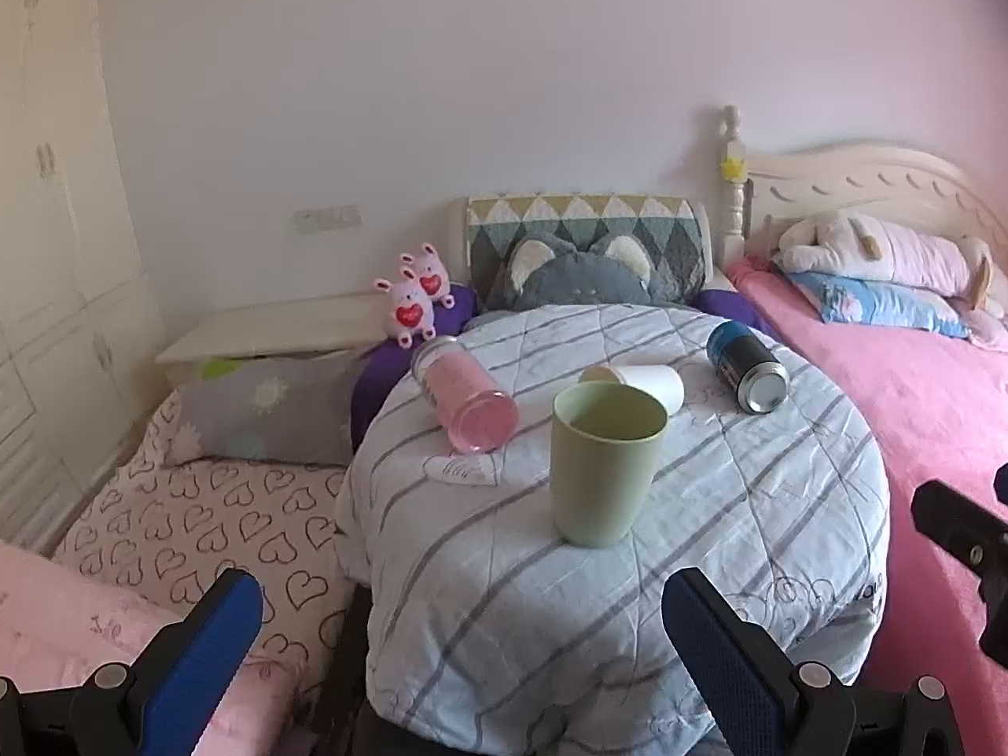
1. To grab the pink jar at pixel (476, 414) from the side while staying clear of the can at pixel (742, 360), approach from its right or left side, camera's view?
left
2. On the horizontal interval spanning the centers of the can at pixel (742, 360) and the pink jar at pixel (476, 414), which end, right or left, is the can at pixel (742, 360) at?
right
